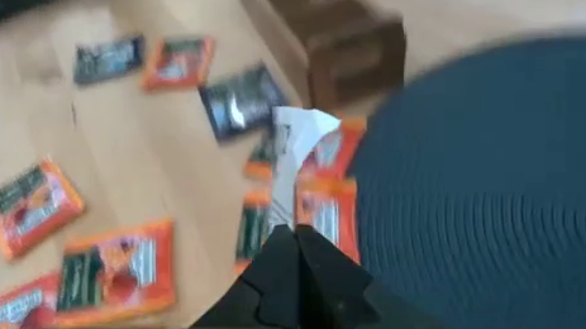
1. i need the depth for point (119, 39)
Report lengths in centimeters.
45.3 cm
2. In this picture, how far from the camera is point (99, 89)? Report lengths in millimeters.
401 mm
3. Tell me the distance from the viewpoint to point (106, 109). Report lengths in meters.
0.377 m
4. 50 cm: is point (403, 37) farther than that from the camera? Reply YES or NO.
NO
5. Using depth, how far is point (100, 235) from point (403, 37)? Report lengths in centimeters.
25.7 cm
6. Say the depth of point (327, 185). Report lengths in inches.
11.0 in
